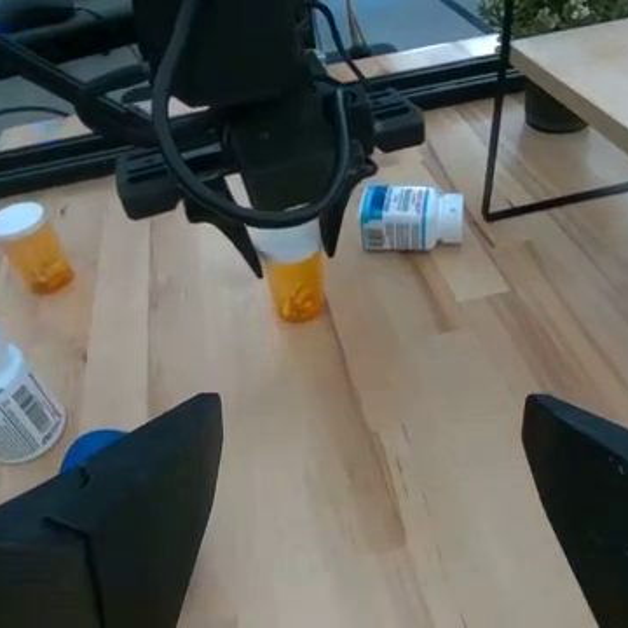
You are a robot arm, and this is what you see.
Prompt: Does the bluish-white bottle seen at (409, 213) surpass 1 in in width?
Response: yes

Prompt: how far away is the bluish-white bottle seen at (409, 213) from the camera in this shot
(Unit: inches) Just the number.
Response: 17.5

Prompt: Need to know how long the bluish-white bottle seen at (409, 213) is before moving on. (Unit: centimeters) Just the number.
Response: 8.2

